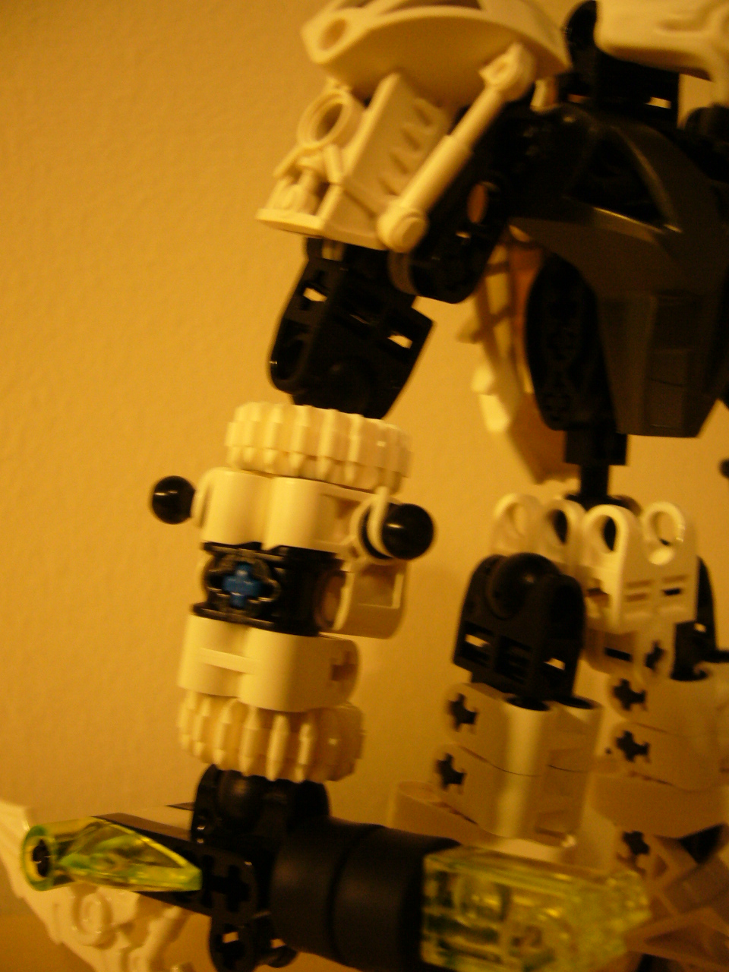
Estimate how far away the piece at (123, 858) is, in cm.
12.3
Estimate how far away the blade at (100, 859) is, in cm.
12.3
